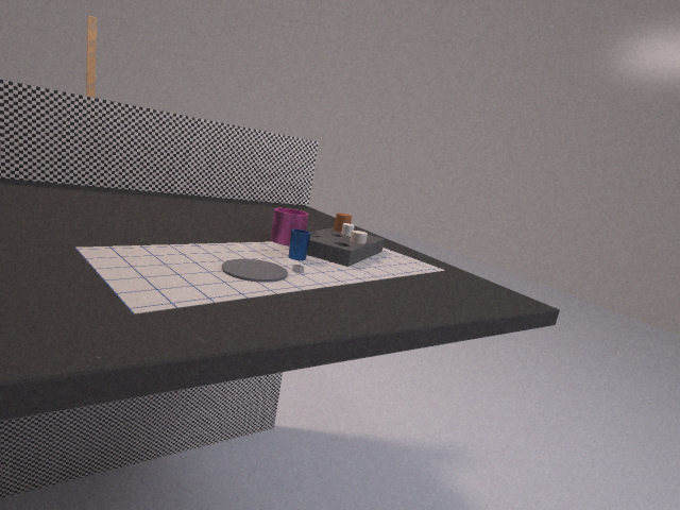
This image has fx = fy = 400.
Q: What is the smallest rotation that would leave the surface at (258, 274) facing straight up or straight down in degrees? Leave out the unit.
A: 1
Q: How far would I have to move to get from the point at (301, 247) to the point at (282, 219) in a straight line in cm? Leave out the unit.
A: 10.9
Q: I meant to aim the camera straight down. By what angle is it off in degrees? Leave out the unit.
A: 76
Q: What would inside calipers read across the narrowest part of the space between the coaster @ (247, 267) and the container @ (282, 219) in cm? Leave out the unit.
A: 14.1
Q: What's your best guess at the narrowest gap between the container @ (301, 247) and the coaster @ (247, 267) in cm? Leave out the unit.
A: 5.9
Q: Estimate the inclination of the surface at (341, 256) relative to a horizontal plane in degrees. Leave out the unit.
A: 90
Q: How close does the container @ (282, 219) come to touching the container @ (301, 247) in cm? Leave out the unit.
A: 6.4
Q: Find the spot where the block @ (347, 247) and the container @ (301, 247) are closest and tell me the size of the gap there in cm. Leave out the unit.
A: 1.8
